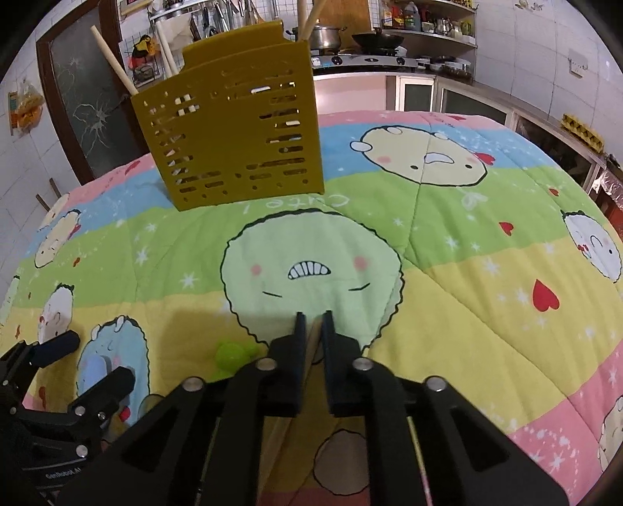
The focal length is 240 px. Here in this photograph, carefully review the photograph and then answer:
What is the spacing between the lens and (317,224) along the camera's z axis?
0.559ft

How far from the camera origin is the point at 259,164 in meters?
0.186

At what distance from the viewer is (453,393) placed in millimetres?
60

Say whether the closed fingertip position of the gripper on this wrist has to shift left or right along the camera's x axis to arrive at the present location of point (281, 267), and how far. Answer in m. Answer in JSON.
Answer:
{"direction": "left", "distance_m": 0.020}

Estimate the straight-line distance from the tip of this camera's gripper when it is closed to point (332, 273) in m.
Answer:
0.031

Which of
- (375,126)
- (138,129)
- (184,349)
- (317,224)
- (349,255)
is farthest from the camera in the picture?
(138,129)

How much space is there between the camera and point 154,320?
0.131 meters

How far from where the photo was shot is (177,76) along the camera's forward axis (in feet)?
0.390

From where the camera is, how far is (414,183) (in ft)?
0.629

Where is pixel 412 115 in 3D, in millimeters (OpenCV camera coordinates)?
(158, -222, 307)

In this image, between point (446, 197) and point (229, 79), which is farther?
point (446, 197)

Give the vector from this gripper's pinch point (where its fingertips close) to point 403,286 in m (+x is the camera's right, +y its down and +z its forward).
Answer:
(0.052, -0.019, 0.003)

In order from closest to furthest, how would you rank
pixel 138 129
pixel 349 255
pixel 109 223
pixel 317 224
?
1. pixel 349 255
2. pixel 317 224
3. pixel 109 223
4. pixel 138 129

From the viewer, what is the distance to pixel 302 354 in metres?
0.090

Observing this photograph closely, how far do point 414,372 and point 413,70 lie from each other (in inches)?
61.41

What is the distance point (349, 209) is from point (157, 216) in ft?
0.619

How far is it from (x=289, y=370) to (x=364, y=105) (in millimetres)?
1339

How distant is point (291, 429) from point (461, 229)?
16.5cm

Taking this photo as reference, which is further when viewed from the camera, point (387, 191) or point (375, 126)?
point (375, 126)

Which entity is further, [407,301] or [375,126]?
[375,126]

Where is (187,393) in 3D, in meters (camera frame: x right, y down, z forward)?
(-0.041, 0.045, 0.062)

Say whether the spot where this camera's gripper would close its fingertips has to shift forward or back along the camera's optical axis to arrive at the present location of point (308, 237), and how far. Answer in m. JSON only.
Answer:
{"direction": "forward", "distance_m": 0.033}

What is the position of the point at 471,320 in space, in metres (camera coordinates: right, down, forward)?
(0.089, 0.036, 0.109)

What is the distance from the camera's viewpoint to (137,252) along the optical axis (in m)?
0.177

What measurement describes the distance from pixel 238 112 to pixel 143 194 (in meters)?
0.187

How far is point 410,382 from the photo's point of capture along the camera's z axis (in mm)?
75

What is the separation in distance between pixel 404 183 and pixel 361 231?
7.2 centimetres
